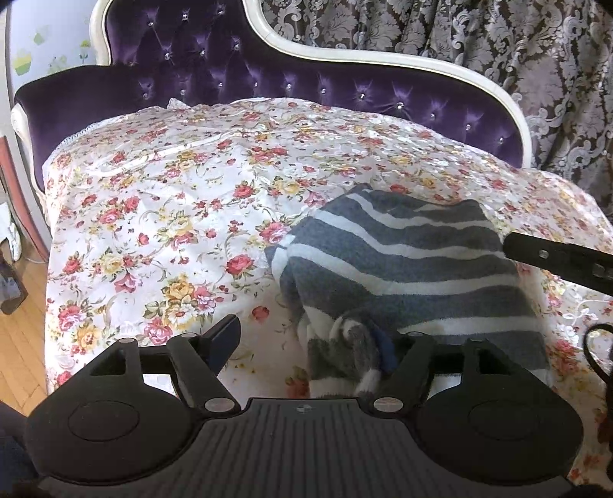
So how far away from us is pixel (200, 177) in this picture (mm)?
326
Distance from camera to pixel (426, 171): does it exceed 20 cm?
Yes.
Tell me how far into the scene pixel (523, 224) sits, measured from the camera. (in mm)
327
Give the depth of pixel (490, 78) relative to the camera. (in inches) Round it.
21
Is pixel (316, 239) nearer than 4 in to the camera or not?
No.
